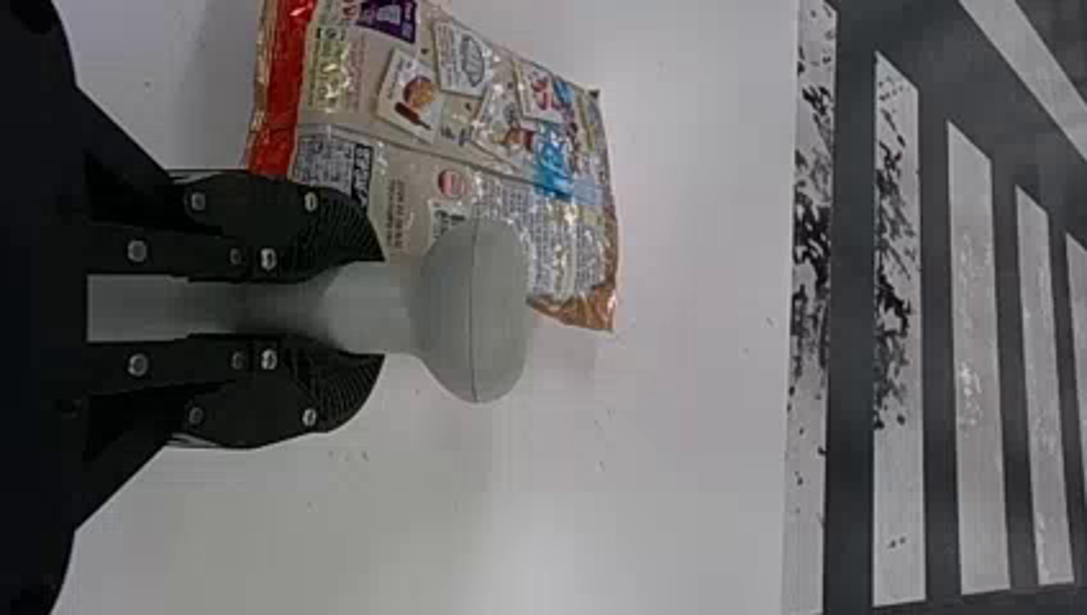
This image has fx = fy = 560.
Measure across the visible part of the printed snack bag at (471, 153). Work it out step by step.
Actual size ≈ 20.2 cm
Edge pixels: (257, 73), (612, 206)
Size in the image = √((612 - 257)² + (206 - 73)²) = 379 px
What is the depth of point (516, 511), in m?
0.34
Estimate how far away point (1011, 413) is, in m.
2.90
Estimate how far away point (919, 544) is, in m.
2.19
